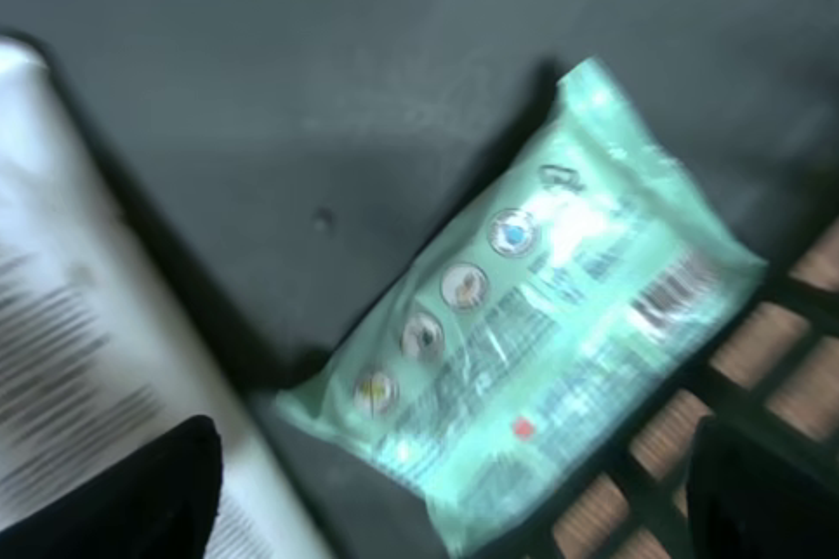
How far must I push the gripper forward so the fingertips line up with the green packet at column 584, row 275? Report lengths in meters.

The forward distance from the fingertips along the tool axis to the green packet is 0.067 meters.

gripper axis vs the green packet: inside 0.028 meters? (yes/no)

No

